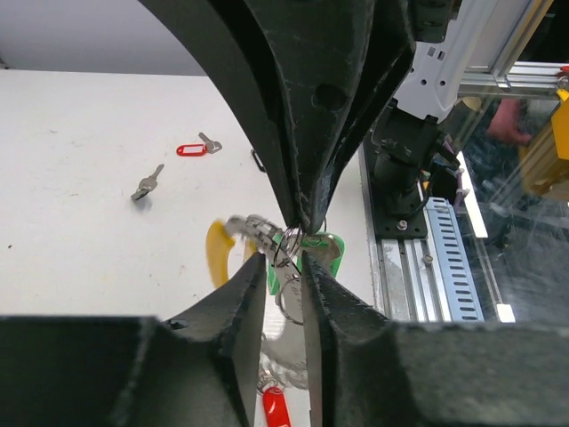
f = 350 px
**Question:** In the camera view, is neither 'the gripper is left of the small grey key @ (212, 146)' nor 'the small grey key @ (212, 146) is right of the gripper' false?
A: no
B: yes
**Answer:** A

**Question:** Consider two claims. First: the red tag @ (273, 396) is farther from the lens than the small grey key @ (212, 146). Second: the small grey key @ (212, 146) is farther from the lens than the red tag @ (273, 396). Which one is correct, the second claim or the first claim?
A: the first claim
B: the second claim
**Answer:** B

